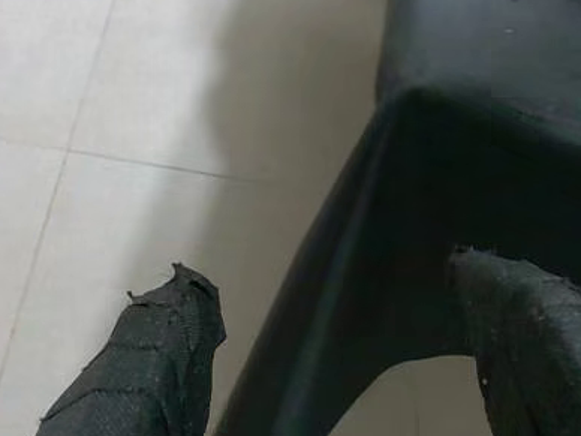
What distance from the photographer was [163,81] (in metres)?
0.975

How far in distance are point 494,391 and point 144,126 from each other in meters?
0.900

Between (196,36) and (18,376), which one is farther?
(196,36)

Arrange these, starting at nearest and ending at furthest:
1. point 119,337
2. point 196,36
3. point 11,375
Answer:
1. point 119,337
2. point 11,375
3. point 196,36

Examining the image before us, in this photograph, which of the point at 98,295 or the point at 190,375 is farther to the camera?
the point at 98,295

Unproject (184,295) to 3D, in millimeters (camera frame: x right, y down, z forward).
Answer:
(-15, 11, 86)

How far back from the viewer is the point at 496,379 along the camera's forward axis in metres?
0.085

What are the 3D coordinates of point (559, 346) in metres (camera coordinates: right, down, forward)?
(0.031, 0.015, 0.069)

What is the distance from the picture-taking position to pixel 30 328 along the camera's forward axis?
2.548ft

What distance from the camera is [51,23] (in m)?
0.979

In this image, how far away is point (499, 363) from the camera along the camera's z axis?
0.274 feet

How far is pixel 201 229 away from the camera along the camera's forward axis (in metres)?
0.881

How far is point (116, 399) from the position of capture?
0.067 metres

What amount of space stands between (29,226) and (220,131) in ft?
1.034

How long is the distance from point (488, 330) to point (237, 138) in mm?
886

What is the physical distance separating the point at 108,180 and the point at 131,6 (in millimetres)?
334

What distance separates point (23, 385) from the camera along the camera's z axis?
745mm

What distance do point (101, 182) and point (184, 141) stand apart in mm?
141

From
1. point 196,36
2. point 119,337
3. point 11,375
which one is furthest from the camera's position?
point 196,36

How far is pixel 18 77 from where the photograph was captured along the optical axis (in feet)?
3.042

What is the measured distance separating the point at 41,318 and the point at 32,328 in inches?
0.66

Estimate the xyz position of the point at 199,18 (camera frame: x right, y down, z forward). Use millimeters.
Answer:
(-156, -344, 1043)
